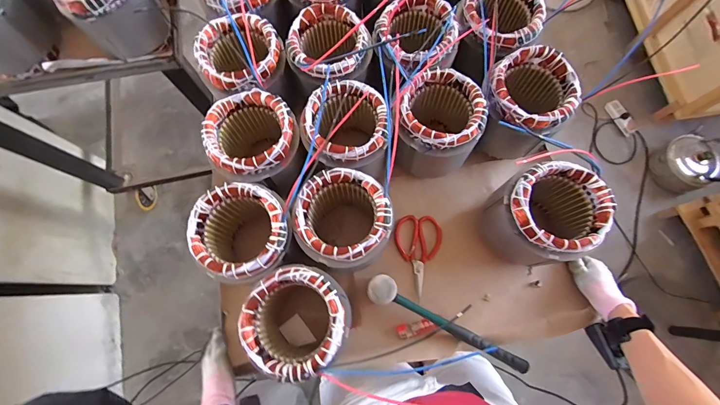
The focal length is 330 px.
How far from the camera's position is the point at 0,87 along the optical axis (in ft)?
2.33

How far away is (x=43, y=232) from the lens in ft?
3.48

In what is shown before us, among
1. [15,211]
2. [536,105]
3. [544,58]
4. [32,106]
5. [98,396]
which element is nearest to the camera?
[98,396]

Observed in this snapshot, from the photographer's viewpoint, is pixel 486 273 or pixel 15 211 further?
pixel 15 211

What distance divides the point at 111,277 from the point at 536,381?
5.515ft

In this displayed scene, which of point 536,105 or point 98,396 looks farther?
point 536,105

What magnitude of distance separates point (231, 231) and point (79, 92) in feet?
5.15

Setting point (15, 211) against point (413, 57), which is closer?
point (413, 57)

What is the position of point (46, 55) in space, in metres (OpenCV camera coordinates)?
(-0.667, -0.313, 0.705)

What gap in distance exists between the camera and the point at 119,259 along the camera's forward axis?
4.473 ft

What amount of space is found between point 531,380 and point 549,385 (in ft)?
0.20

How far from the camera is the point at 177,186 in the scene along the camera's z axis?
1452 millimetres

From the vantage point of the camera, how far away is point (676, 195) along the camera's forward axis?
1392 mm

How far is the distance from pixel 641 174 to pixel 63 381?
2277mm

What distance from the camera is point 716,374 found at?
1192 mm

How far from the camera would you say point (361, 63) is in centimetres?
59.7

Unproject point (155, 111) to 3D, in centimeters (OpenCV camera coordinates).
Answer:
(-91.7, -40.9, 148.5)

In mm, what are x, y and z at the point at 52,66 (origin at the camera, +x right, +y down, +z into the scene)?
(-610, -270, 658)

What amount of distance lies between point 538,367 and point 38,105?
92.11 inches

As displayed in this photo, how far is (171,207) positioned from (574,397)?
1.74 meters

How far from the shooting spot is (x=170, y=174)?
140.7cm

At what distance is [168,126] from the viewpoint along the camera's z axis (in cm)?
151.3

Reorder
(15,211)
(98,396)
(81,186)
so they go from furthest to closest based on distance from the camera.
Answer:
(81,186) → (15,211) → (98,396)
